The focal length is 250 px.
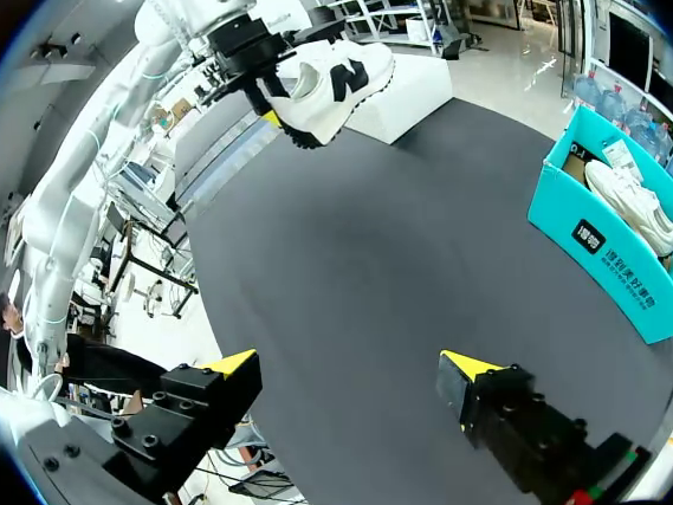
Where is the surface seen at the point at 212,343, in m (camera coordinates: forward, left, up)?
(1.612, 0.943, -0.669)

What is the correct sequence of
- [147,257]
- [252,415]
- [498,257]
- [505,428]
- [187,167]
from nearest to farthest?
[505,428], [498,257], [252,415], [187,167], [147,257]

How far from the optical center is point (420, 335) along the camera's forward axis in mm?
375

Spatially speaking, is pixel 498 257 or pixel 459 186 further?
pixel 459 186

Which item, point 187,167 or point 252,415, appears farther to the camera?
point 187,167

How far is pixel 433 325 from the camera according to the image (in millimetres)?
373

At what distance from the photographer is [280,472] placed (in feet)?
2.28

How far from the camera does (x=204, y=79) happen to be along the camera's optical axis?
9.311 ft

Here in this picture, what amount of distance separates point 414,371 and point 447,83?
75.6 centimetres

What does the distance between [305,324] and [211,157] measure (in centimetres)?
113.3

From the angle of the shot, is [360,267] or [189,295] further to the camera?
[189,295]

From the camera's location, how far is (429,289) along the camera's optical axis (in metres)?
0.41

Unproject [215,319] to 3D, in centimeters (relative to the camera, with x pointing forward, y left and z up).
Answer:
(58.6, 32.2, -17.4)

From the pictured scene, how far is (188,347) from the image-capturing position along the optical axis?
1711 mm

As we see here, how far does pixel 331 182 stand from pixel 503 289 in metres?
0.47

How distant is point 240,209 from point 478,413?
0.80 metres

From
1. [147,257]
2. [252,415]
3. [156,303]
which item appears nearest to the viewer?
[252,415]

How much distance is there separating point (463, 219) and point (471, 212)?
25 millimetres

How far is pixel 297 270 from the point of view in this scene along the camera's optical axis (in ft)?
1.78

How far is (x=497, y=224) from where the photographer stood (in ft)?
1.31

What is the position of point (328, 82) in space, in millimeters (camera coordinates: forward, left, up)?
(326, 17, 270)

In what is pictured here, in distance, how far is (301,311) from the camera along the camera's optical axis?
1.609 ft

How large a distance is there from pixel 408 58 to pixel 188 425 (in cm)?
86.3
